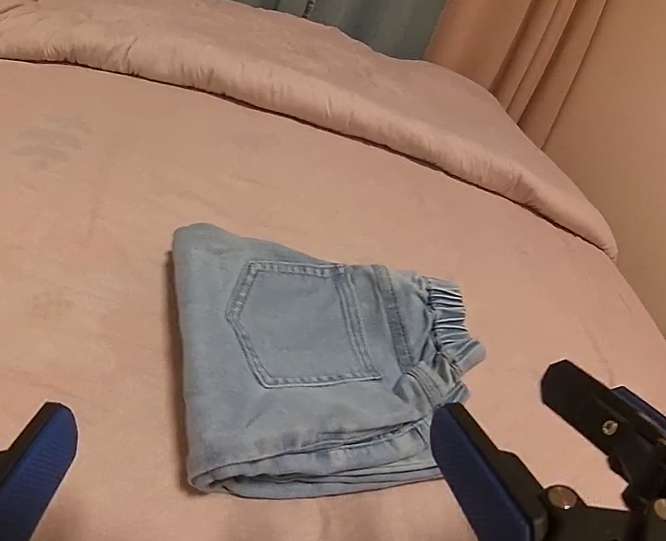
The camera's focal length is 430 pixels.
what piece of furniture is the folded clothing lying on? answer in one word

bed

Range to point [528, 114], in cm? No need to be exact. Answer in JSON.

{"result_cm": 164}

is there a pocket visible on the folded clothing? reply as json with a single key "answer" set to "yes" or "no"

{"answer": "yes"}

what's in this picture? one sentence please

a folded pair of light-blue jeans with an elastic waistband lies on a bed with pinkish bedding, with blue and black gripper fingers at the bottom edge.

